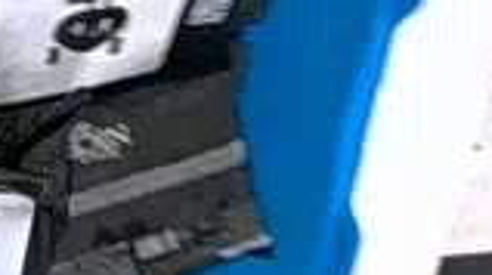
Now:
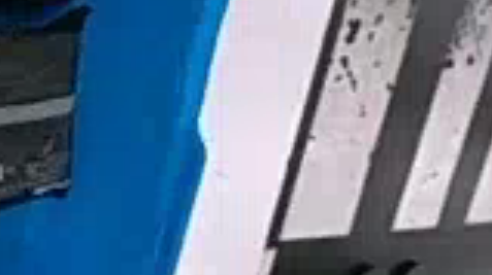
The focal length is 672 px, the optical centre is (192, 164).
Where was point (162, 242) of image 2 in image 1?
out of view
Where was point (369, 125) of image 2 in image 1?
out of view
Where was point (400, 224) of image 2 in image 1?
out of view
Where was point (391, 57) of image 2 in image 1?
out of view
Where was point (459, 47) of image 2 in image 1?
out of view
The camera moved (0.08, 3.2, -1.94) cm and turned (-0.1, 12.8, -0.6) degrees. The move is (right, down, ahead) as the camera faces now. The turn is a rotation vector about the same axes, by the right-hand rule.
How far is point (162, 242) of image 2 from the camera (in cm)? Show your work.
Same point in image 1: out of view, so can't triangulate
Depth ≈ 29.2 cm
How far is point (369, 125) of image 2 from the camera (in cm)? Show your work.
Same point in image 1: out of view, so can't triangulate
Depth ≈ 213.2 cm
